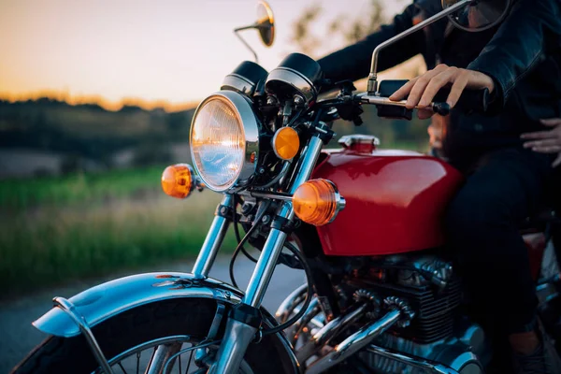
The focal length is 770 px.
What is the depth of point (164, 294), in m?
1.22
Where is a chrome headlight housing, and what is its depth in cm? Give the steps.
Pixel: (224, 140)
Endpoints: (224, 91), (224, 191)
Size in the image = 191 - 91 = 100 px
Real size: about 16.8 cm
Distance = focal length * real size / size in the image = 770 * 16.8 / 100 = 129.4 cm
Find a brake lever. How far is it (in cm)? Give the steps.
Pixel: (402, 103)
Endpoints: (360, 98), (449, 109)
Size in the image = sqrt((449 - 360)^2 + (109 - 98)^2) = 90 px
Real size: about 14.2 cm
Distance = focal length * real size / size in the image = 770 * 14.2 / 90 = 121.5 cm
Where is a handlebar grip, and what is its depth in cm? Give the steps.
Pixel: (441, 96)
Endpoints: (379, 87), (488, 105)
Size in the image = sqrt((488 - 379)^2 + (105 - 87)^2) = 110 px
Real size: about 18.5 cm
Distance = focal length * real size / size in the image = 770 * 18.5 / 110 = 129.5 cm
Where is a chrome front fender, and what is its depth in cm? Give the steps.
Pixel: (145, 294)
Endpoints: (33, 323), (263, 309)
Size in the image = sqrt((263 - 33)^2 + (323 - 309)^2) = 230 px
Real size: about 36.2 cm
Distance = focal length * real size / size in the image = 770 * 36.2 / 230 = 121.2 cm
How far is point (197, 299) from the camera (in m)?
1.26
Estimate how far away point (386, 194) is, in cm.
145.8
